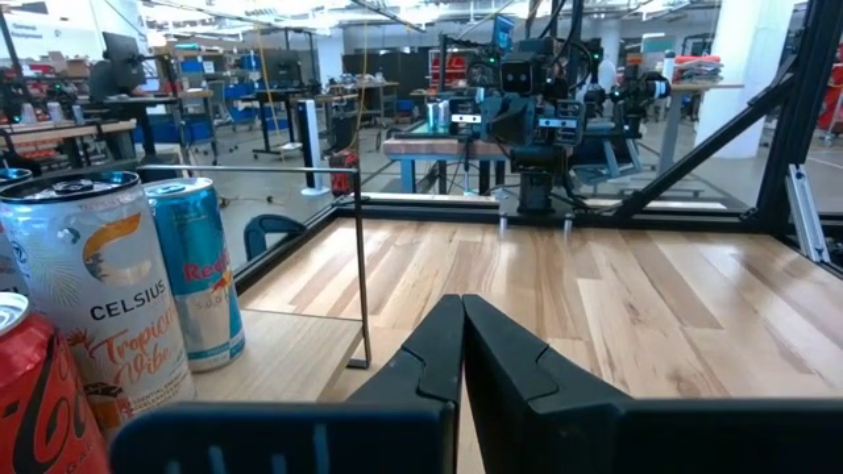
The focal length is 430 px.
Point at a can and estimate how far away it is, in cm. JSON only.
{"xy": [182, 196], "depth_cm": 27.7}
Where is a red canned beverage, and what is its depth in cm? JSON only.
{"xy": [50, 439], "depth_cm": 15.8}
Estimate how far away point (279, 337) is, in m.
0.357
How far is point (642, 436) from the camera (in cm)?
3.5
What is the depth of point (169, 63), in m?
4.173
